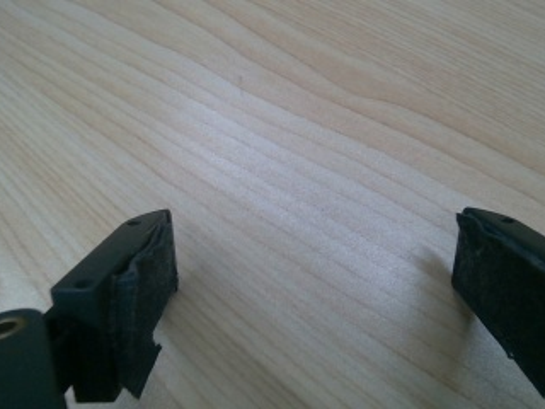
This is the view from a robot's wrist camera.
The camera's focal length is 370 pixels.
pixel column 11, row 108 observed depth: 0.134 m
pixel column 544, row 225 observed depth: 0.109 m
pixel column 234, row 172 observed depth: 0.119 m
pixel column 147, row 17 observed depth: 0.156 m
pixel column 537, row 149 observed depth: 0.122 m
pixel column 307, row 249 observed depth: 0.107 m
